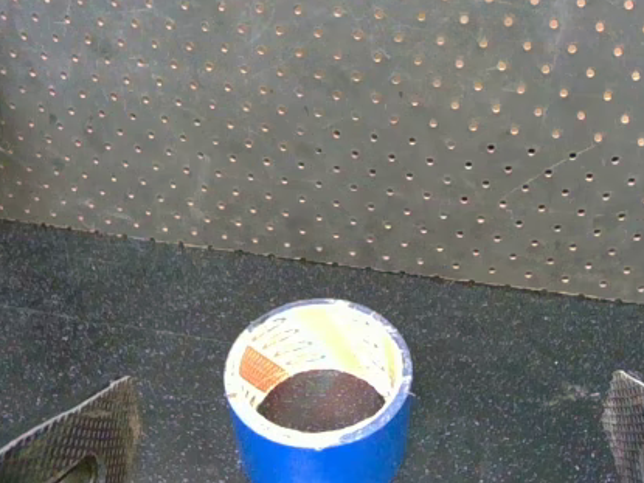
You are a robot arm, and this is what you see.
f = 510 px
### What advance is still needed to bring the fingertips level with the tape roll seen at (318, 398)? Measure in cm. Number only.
10.8

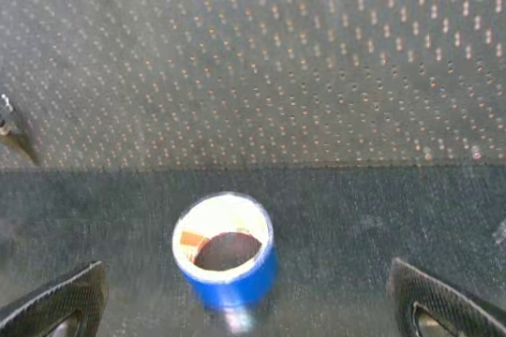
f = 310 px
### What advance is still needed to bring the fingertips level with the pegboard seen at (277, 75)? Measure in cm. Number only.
25.8

